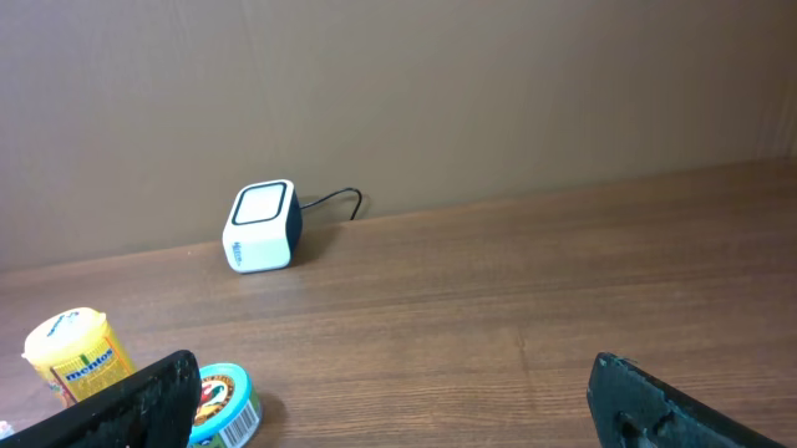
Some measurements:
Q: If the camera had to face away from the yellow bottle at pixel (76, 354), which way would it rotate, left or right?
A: right
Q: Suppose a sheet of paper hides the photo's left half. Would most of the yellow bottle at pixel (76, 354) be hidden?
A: yes
